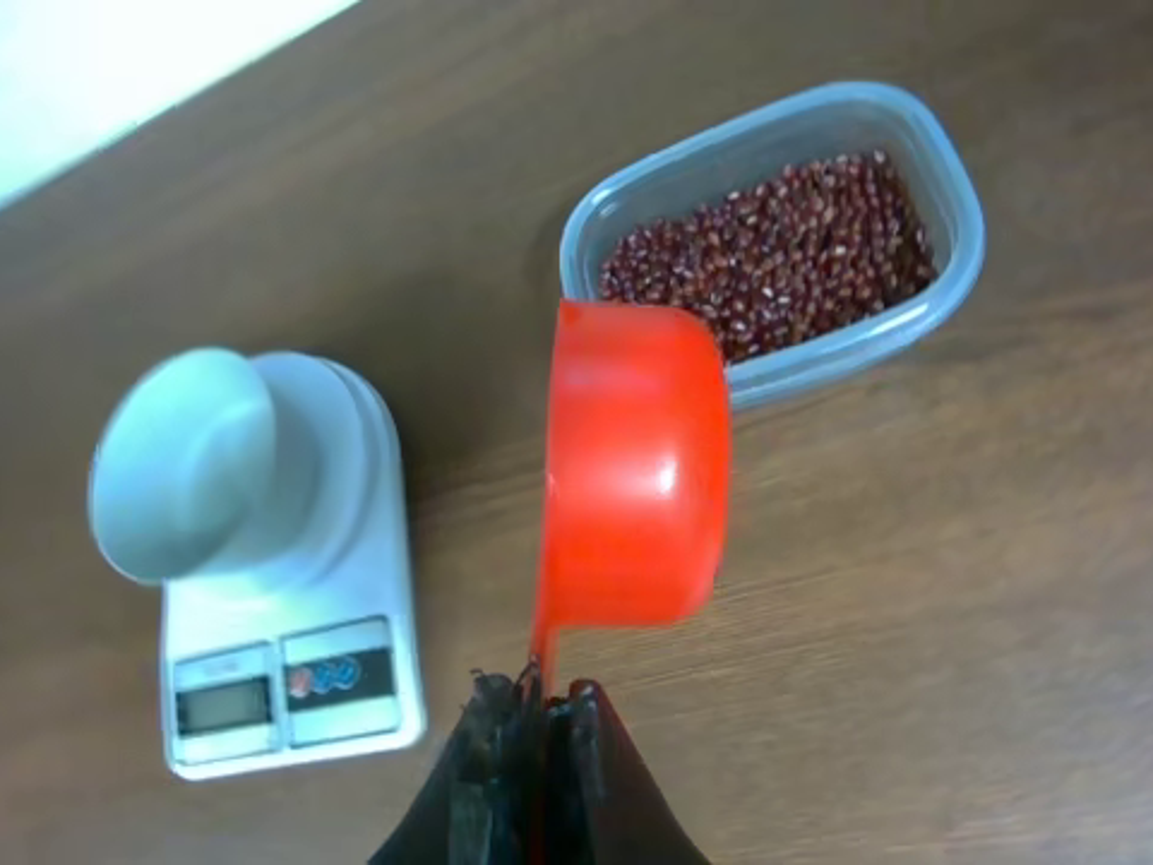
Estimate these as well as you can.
The scale is roughly 13.6 centimeters across.
Measured along its longest side, the scale is about 21.1 centimeters.
The depth of the scale is 39.9 centimeters.
